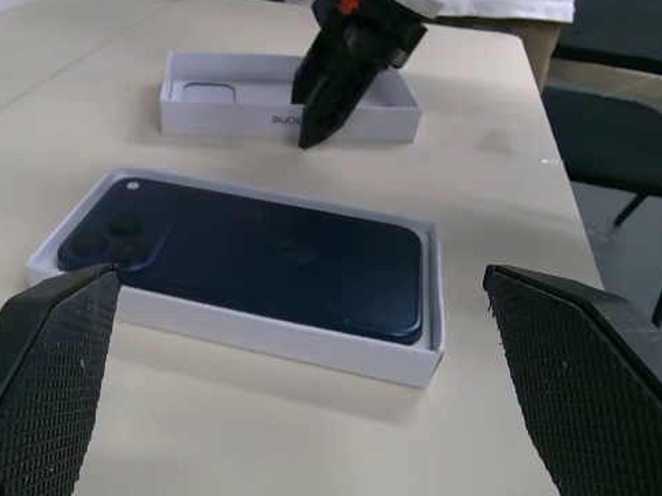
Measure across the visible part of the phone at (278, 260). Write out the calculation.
Physical span ≈ 15.2 cm
Opposite edges: (83, 221), (422, 289)
Span in pixels = sqrt((422 - 83)^2 + (289 - 221)^2) = 346 px
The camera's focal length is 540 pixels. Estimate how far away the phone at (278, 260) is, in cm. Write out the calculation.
Distance = focal length * physical span / span in pixels = 540 * 15.2 / 346 = 23.7 cm
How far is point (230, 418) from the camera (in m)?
0.190
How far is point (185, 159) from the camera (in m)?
0.328
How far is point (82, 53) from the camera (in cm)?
44.8
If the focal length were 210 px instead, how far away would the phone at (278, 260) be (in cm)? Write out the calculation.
Distance = focal length * physical span / span in pixels = 210 * 15.2 / 346 = 9.2 cm
